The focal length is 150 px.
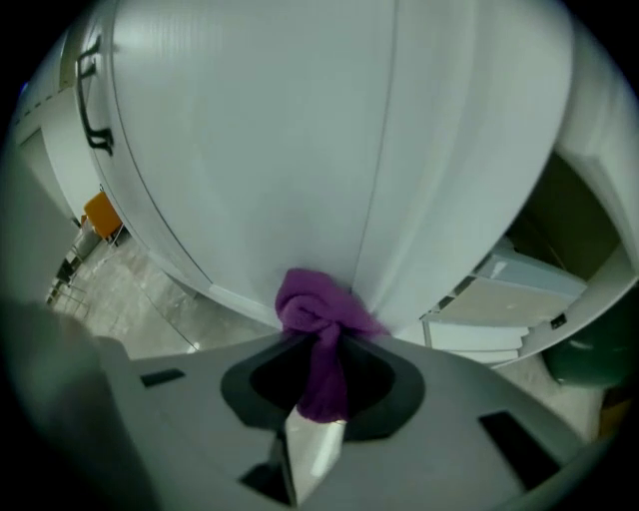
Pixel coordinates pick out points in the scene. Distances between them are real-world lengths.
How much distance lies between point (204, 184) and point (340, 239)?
7.2 cm

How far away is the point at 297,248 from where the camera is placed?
0.072m

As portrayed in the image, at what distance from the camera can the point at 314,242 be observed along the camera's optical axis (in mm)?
67

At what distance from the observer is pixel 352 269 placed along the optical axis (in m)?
0.071

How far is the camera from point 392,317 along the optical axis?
0.315 ft

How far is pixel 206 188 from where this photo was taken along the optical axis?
0.061 m

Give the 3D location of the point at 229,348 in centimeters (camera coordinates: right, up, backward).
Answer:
(-5.0, -5.1, -6.5)

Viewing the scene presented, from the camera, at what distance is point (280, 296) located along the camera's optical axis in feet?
0.329

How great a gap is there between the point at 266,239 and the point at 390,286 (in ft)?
0.216

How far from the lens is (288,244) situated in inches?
2.85

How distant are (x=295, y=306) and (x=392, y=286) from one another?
0.206 feet

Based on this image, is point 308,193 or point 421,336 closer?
point 308,193

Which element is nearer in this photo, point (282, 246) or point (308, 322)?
point (282, 246)

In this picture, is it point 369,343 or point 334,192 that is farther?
point 369,343

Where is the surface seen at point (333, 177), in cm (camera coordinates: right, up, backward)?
(0.3, 2.4, -4.5)

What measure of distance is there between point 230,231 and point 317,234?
0.054m

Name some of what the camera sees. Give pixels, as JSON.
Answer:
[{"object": "cabinet door", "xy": [300, 150]}]

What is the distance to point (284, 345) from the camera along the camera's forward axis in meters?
0.076
